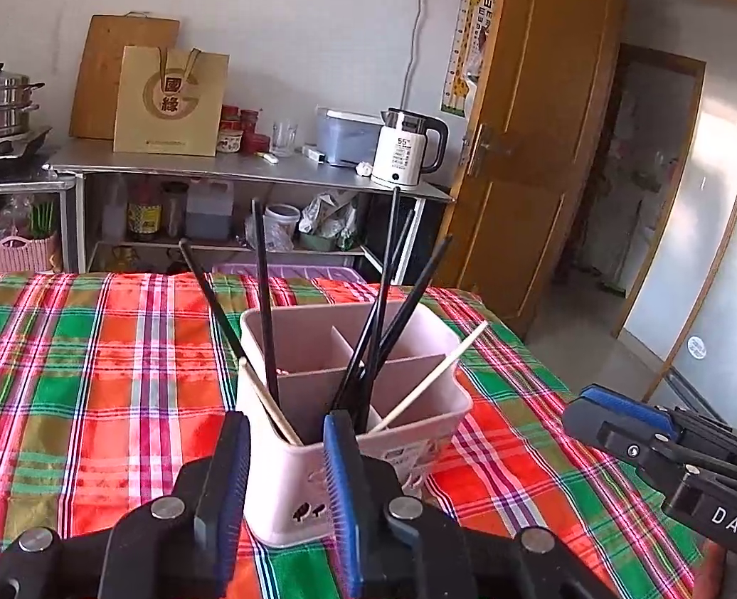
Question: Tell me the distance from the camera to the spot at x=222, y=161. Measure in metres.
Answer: Looking through the camera, the spot at x=222, y=161 is about 1.17 meters away.

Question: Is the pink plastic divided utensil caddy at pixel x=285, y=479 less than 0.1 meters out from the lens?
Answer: No.

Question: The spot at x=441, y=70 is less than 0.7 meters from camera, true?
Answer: No.

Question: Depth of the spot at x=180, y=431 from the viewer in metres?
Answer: The spot at x=180, y=431 sits 0.33 meters from the camera.

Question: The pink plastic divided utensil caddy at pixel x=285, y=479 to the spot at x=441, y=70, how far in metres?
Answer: Going straight from the pink plastic divided utensil caddy at pixel x=285, y=479 to the spot at x=441, y=70 covers 1.77 meters.

